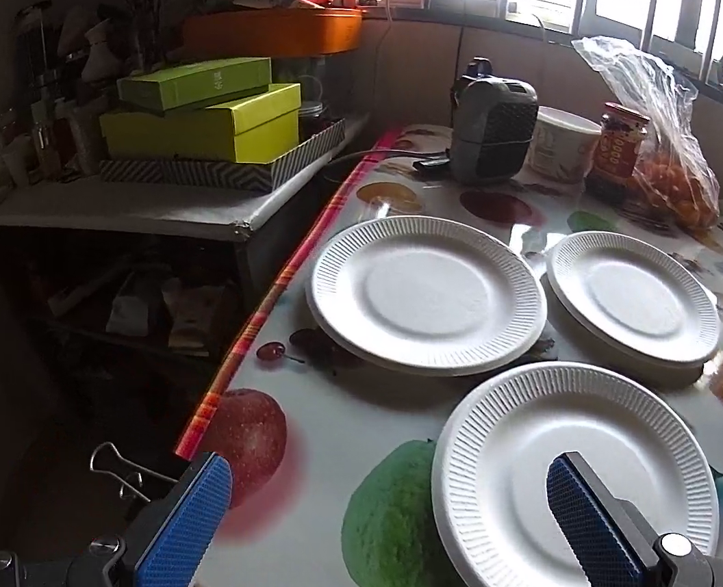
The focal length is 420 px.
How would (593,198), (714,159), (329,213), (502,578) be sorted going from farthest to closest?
(714,159)
(593,198)
(329,213)
(502,578)

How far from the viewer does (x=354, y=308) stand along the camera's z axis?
292 mm

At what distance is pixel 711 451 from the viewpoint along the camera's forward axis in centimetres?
19.2

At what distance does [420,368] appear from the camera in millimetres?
241

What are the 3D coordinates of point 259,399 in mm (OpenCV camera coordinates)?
(-61, 61, 237)

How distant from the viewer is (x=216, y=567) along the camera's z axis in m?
0.158

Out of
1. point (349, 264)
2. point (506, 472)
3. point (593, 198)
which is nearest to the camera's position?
point (506, 472)

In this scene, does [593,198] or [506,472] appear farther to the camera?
[593,198]

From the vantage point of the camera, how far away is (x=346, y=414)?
0.755 feet

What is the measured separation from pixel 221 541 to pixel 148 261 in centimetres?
69.8

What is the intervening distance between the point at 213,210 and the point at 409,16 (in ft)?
1.764

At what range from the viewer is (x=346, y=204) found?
43.3cm

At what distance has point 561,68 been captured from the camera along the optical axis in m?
0.632

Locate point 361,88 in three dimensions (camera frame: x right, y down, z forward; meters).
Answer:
(-0.004, -0.398, 0.748)

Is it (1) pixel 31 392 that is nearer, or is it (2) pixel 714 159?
(2) pixel 714 159

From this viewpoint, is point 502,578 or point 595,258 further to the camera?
point 595,258

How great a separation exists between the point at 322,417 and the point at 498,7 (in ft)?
2.491

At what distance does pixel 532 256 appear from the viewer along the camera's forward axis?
0.365 m

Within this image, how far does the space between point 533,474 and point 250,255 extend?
1.251ft

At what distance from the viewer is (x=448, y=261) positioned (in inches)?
13.28

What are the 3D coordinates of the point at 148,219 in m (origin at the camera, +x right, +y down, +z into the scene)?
(-0.245, -0.090, 0.436)

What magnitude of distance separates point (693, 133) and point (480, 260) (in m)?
0.657
